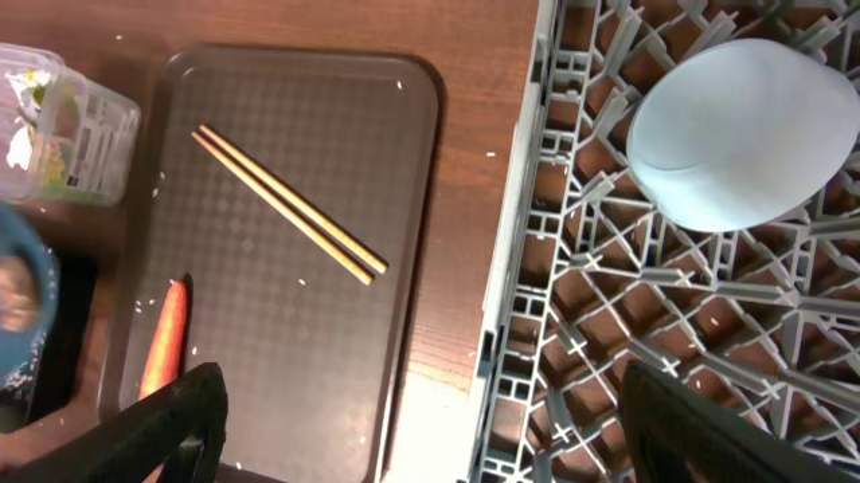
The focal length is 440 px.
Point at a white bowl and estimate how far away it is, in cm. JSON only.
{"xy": [745, 128], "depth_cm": 24.3}
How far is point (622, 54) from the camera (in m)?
0.313
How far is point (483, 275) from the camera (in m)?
0.373
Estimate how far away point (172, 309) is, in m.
0.413
